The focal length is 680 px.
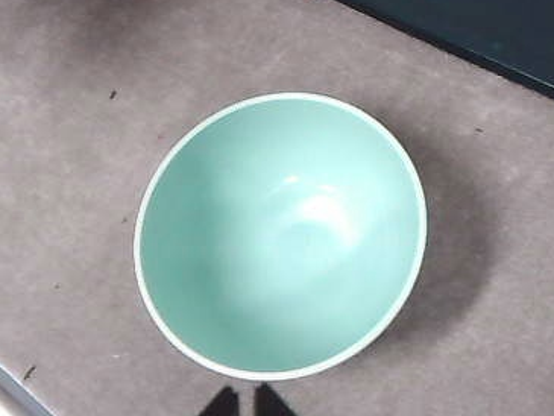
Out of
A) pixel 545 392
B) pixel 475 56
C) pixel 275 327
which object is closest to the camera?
pixel 545 392

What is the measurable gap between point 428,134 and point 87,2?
224 mm

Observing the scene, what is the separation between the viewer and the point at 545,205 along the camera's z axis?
0.30m

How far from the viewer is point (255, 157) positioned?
1.056 feet

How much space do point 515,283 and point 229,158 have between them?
5.37 inches

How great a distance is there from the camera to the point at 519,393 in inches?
11.00

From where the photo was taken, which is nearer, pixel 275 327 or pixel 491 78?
pixel 275 327

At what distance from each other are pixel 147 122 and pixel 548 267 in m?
0.21

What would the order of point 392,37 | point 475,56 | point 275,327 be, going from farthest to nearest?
point 392,37, point 475,56, point 275,327

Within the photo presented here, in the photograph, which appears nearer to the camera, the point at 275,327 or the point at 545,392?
the point at 545,392

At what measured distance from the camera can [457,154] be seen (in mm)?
322

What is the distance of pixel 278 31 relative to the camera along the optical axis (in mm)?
372

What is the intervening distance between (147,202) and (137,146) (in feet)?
0.26

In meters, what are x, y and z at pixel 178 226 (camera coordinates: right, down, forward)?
(-0.045, 0.009, 0.313)

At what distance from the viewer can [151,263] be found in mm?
300

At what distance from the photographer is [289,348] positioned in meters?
0.29

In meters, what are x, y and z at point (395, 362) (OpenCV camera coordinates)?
(0.051, 0.067, 0.298)

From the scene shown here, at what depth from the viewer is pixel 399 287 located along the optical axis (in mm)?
267

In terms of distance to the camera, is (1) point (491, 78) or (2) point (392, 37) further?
(2) point (392, 37)

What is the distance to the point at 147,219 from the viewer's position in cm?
30.1

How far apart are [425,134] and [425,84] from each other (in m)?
0.03

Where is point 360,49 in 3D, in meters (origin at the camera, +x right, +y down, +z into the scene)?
(0.042, -0.080, 0.355)
